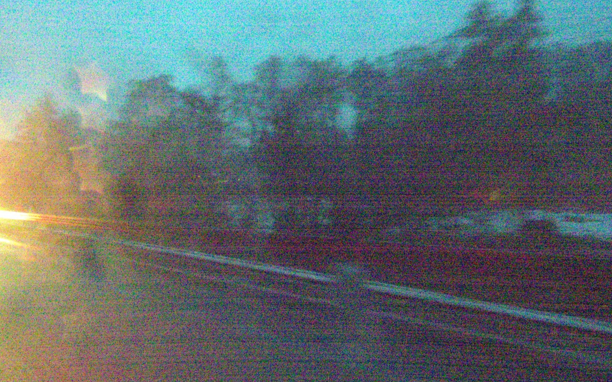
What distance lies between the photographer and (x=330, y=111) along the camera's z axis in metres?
53.5

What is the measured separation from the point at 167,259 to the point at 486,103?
116 ft

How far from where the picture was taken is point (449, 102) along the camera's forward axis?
128 feet

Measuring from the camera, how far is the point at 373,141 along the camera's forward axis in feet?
168

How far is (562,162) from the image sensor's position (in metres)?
35.8

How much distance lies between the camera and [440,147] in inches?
1651

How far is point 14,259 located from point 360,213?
51.5 m

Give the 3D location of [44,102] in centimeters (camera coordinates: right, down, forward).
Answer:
(-4562, -1501, 6781)

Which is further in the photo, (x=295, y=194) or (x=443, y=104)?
(x=295, y=194)

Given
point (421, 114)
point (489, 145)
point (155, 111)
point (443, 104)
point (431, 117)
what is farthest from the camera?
point (155, 111)

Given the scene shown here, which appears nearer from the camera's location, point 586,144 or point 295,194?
point 586,144

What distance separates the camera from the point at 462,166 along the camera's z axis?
42.6 meters

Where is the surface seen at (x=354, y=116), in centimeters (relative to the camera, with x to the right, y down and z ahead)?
(665, -1000, 5673)

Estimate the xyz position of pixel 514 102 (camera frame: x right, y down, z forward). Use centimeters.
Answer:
(2019, -833, 4081)

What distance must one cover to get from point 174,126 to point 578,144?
41084 mm

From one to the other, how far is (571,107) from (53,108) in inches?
2809

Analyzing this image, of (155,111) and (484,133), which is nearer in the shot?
(484,133)

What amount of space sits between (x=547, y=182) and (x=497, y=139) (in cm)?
578

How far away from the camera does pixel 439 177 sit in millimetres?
44339

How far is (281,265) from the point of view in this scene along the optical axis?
35.5 metres

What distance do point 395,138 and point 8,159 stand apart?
69531mm

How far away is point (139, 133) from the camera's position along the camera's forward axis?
53.4 metres

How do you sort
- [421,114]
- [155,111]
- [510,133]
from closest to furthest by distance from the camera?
[510,133] < [421,114] < [155,111]
